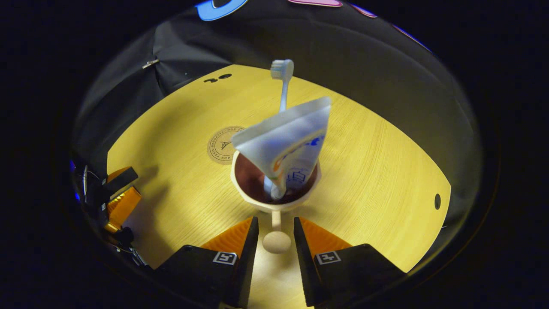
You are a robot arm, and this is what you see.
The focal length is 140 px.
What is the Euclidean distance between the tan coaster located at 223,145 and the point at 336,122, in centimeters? 24.2 centimeters
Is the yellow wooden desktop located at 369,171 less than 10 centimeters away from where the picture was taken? no
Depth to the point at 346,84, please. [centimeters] 27.1 centimeters
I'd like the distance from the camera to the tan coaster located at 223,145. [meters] 0.252 meters
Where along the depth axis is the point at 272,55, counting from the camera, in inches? 13.0 inches
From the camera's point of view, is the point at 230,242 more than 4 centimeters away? yes
